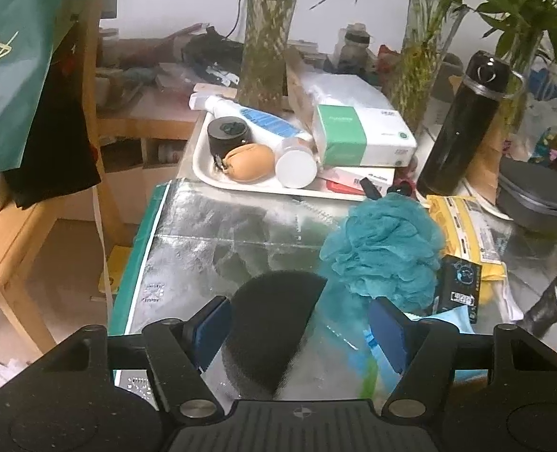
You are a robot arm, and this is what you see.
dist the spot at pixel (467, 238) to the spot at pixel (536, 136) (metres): 0.421
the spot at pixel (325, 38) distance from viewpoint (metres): 0.941
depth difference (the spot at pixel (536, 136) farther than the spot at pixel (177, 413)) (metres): 0.524
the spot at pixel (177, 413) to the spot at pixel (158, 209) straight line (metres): 0.385
